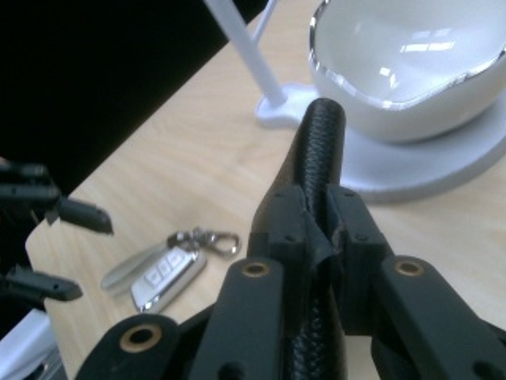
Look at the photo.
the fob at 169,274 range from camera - 27.9 centimetres
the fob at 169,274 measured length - 6.0 centimetres
